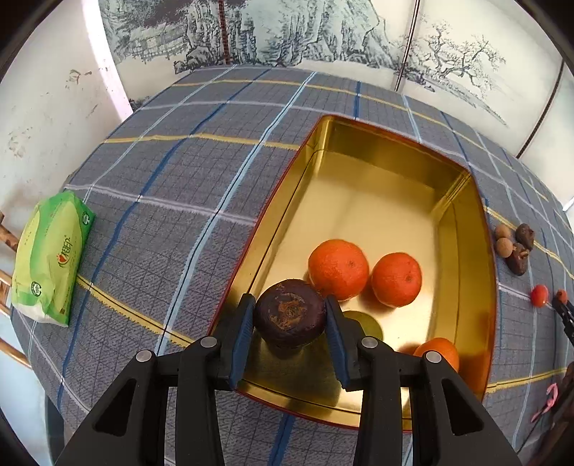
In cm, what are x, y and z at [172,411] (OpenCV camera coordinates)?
(-8.4, 12.3, 10.8)

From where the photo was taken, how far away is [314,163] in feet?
0.712

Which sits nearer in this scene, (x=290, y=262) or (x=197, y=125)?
(x=290, y=262)

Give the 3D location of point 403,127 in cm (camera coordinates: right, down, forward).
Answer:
(18.4, -18.4, 28.2)

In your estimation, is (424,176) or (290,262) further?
(424,176)

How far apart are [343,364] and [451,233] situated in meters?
0.201

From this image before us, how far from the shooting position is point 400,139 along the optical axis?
7.26 inches

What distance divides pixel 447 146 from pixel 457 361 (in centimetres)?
33.1

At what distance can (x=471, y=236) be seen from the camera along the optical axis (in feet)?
0.510

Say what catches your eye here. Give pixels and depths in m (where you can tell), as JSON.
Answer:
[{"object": "gold-lined toffee tin", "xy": [376, 157], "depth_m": 0.214}, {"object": "pale green fruit", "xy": [366, 324]}, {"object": "dark purple-brown water chestnut", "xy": [290, 313]}]

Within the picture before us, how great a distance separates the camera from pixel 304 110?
0.285m

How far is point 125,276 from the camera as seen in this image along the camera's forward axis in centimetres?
15.4

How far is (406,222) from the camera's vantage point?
190 millimetres

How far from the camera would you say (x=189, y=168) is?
0.719 ft

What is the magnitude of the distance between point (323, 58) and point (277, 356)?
0.653 m

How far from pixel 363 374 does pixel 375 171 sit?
212 millimetres

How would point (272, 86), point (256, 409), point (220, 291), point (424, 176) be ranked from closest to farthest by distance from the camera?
point (256, 409) < point (220, 291) < point (424, 176) < point (272, 86)

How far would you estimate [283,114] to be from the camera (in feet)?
0.910
